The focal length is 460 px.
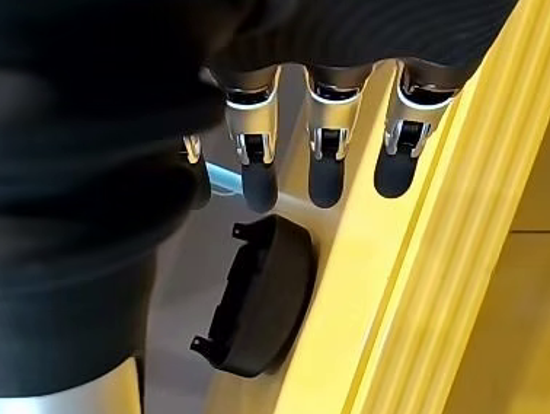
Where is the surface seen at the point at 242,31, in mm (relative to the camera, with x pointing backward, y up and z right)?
(-73, 25, -5)

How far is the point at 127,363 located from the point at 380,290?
0.133 m

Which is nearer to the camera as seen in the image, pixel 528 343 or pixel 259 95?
pixel 259 95

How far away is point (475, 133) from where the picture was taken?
0.640 feet

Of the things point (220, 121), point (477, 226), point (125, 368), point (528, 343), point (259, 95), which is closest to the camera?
point (220, 121)

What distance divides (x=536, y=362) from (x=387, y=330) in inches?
7.94

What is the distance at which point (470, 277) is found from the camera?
0.186 meters

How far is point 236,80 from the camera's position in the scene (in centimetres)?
13.8

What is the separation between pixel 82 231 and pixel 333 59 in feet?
0.177

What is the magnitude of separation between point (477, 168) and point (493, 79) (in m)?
0.037

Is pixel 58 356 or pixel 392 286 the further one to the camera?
pixel 392 286

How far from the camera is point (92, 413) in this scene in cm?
9.3

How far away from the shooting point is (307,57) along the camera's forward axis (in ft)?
0.297

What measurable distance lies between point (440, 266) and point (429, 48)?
0.118 m

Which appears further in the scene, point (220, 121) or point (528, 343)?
point (528, 343)

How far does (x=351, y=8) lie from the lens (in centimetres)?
8.1

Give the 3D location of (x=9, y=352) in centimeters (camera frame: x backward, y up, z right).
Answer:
(-8.1, -2.6, -4.6)

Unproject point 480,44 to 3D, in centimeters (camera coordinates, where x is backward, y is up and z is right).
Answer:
(-9.4, 3.1, 4.0)

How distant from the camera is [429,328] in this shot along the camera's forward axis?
0.184 m

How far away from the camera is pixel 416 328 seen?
18.4cm

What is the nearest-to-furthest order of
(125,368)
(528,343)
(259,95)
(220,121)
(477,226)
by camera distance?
(220,121), (125,368), (259,95), (477,226), (528,343)

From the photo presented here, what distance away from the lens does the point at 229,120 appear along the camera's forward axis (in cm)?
15.5

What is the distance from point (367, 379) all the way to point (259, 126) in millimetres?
111
